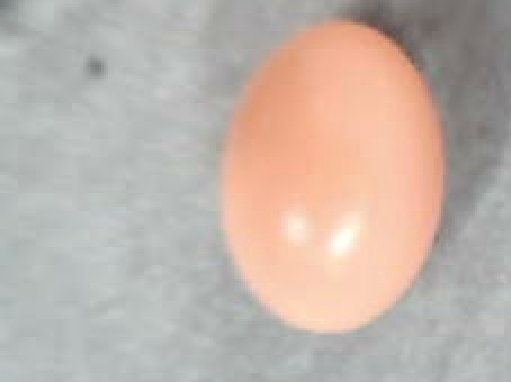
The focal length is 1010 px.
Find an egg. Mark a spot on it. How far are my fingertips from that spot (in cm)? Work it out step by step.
Where the fingertips would meet: pixel (287, 242), depth ≈ 13.4 cm
Egg: pixel (334, 176), depth ≈ 18.2 cm
Ahead = object depth - fingertip depth = 18.2 - 13.4 = 4.8 cm
Right of the fingertips ≈ 0.8 cm
Down from the fingertips ≈ -0.2 cm
Straight-line distance = sqrt(ahead^2 + right^2 + down^2) = sqrt(4.8^2 + 0.8^2 + (-0.2)^2) = 4.9 cm
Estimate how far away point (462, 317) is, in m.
0.212
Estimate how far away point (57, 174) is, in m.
0.231
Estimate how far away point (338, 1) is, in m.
0.225
